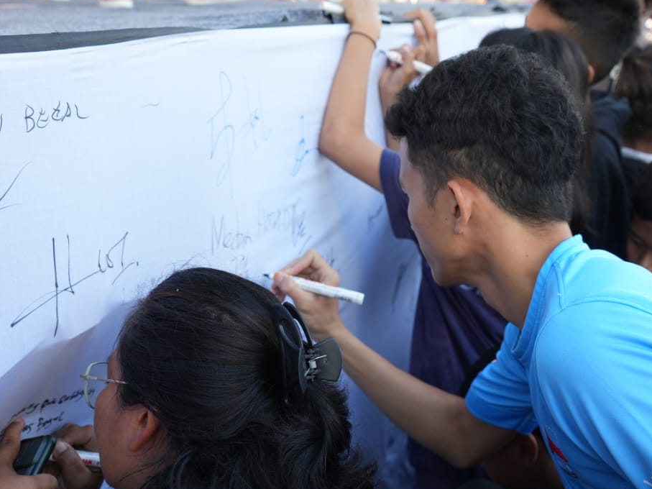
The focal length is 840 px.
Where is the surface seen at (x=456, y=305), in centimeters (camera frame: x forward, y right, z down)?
(230, 36, 17)

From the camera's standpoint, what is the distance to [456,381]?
231 centimetres

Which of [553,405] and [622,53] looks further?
[622,53]

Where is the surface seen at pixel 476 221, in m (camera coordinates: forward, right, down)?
(1.39, 0.25, -0.04)

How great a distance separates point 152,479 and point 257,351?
0.80 feet

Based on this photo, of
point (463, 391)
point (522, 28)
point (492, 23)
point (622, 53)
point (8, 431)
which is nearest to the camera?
point (8, 431)

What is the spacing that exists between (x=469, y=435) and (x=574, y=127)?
769 millimetres

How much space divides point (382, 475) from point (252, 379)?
1.57 m

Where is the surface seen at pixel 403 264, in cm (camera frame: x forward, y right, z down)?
(295, 27, 7)

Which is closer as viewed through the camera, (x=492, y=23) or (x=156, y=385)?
(x=156, y=385)

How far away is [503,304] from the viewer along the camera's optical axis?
1450mm

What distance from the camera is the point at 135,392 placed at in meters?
1.34

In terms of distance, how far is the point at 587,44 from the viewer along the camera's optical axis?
2983 mm

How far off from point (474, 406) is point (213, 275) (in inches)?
27.0

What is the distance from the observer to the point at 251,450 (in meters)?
1.26

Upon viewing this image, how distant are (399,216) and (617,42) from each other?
1.35 m

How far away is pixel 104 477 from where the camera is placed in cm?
146

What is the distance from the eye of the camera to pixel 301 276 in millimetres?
2081

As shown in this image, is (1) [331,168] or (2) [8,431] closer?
(2) [8,431]

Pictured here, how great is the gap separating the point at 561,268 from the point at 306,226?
1.07 meters

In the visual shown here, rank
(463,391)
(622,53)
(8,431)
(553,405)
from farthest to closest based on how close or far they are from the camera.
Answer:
1. (622,53)
2. (463,391)
3. (8,431)
4. (553,405)

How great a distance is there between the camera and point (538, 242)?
138 centimetres

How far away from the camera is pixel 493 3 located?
5289 millimetres
